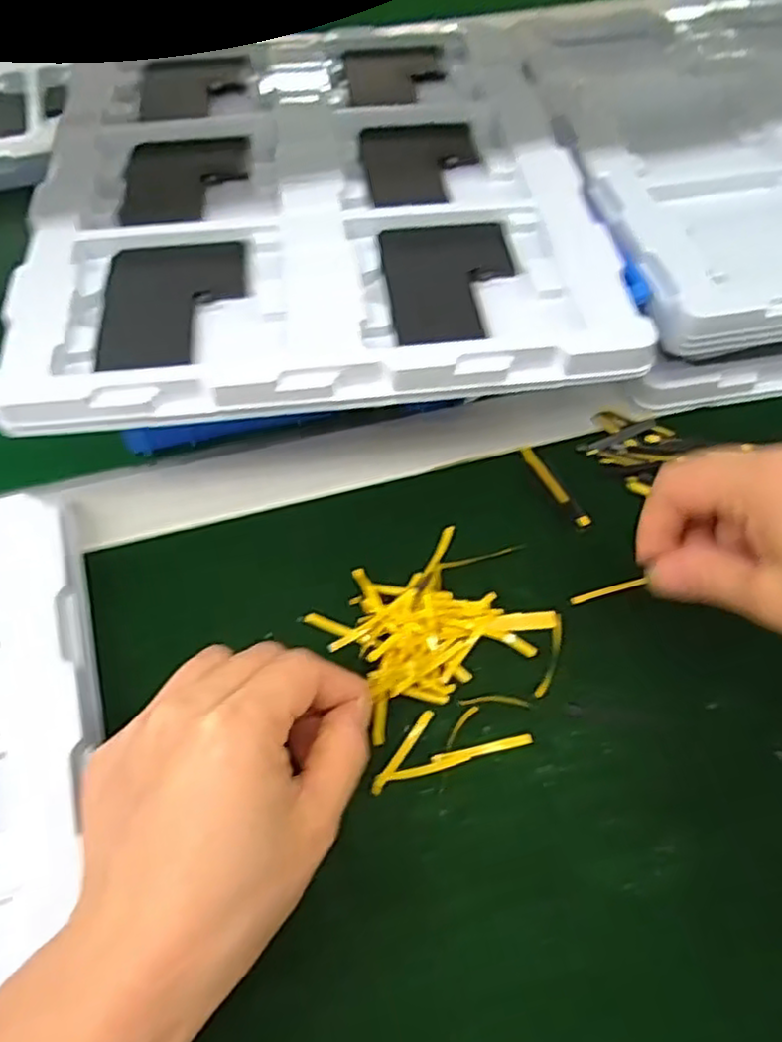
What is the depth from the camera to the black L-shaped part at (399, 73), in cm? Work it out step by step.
Opposite edges: (346, 80), (444, 74)
Actual size across the line of sight ≈ 6.3 cm
Size in the image = √((444 - 346)² + (80 - 74)²) = 98 px
Focal length ≈ 690 px
Distance = focal length · actual size / size in the image = 690 · 6.3 / 98 = 44.4 cm
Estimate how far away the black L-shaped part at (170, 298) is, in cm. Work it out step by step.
Opposite edges: (104, 295), (246, 295)
Actual size across the line of sight ≈ 6.6 cm
Size in the image = 246 - 104 = 142 px
Distance = focal length · actual size / size in the image = 690 · 6.6 / 142 = 32.1 cm
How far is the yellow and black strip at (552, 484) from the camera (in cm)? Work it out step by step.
Opposite edges: (521, 449), (586, 528)
Actual size across the line of sight ≈ 5.1 cm
Size in the image = √((586 - 521)² + (528 - 449)²) = 102 px
Distance = focal length · actual size / size in the image = 690 · 5.1 / 102 = 34.5 cm
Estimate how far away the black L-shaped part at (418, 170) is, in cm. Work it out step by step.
Opposite edges: (359, 159), (479, 159)
Actual size across the line of sight ≈ 6.7 cm
Size in the image = 479 - 359 = 120 px
Distance = focal length · actual size / size in the image = 690 · 6.7 / 120 = 38.5 cm
